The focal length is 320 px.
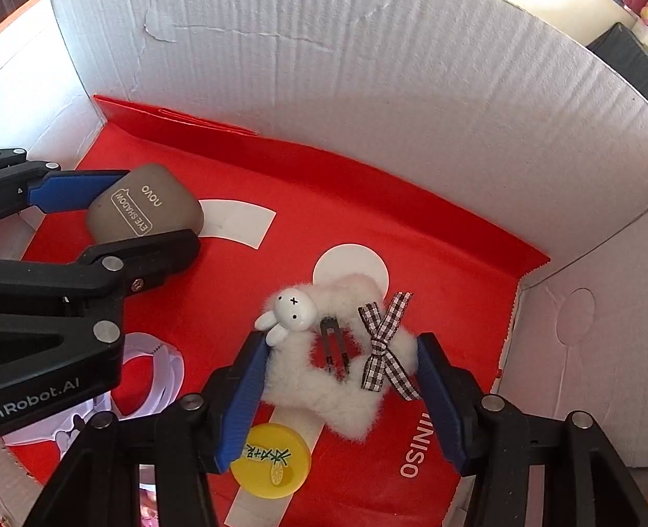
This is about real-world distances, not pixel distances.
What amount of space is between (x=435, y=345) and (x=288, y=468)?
7.3cm

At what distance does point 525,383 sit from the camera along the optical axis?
121 millimetres

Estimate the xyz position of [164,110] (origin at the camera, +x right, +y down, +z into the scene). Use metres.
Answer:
(-0.087, -0.082, 0.144)

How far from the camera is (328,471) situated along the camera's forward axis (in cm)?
12.3

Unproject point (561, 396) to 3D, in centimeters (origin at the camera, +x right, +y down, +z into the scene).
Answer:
(9.5, 5.5, 9.6)

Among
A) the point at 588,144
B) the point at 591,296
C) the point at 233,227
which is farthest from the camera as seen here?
the point at 233,227

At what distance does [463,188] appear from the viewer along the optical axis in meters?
0.125

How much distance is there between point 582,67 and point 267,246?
0.484 feet

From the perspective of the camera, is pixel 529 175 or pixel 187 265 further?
pixel 187 265

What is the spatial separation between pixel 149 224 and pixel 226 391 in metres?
0.089

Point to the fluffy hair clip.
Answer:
(337,368)

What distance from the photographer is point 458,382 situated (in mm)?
80

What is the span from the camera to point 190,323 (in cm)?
13.5

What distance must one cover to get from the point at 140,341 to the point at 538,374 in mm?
182

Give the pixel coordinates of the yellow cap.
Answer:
(269,460)

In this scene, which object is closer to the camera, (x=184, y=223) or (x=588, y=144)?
(x=588, y=144)

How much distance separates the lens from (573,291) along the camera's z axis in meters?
0.119

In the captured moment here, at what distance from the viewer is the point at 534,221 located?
12.2cm

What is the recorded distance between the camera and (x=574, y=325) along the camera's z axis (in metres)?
0.108
